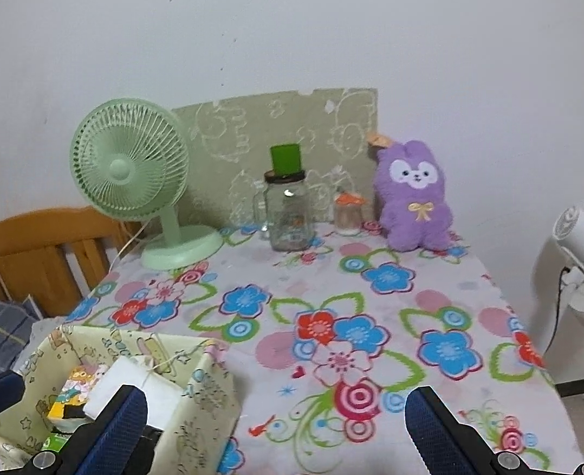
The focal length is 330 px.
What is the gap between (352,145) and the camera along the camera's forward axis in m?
0.665

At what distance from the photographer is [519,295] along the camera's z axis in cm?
75.0

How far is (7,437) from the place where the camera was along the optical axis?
179 millimetres

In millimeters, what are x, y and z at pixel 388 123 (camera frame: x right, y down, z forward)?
(196, -237, 638)

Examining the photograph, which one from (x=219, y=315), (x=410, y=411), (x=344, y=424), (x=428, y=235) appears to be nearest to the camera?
(x=410, y=411)

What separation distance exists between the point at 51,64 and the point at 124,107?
1.502 ft

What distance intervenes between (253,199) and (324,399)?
508 mm

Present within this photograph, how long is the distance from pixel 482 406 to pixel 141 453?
0.317m

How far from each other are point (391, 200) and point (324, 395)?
388mm

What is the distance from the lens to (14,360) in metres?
0.642

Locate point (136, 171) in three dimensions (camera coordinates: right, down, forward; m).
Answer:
(-0.240, -0.112, 0.481)

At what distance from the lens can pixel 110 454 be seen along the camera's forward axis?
6.8 centimetres

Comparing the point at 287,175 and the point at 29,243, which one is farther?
the point at 29,243

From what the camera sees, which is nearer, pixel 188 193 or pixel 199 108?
pixel 199 108

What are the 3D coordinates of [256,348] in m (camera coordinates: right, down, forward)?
(-0.042, 0.132, 0.383)

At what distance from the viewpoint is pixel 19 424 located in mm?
198

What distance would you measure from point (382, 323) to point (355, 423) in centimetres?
15.6

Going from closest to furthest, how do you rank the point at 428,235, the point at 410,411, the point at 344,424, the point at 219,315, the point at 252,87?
the point at 410,411, the point at 344,424, the point at 219,315, the point at 428,235, the point at 252,87

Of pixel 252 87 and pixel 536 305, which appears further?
pixel 536 305

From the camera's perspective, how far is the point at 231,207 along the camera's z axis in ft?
2.446

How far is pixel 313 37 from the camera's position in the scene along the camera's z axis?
0.579 metres

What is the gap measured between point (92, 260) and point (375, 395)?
2.643 ft

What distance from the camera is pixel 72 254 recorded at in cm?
81.7
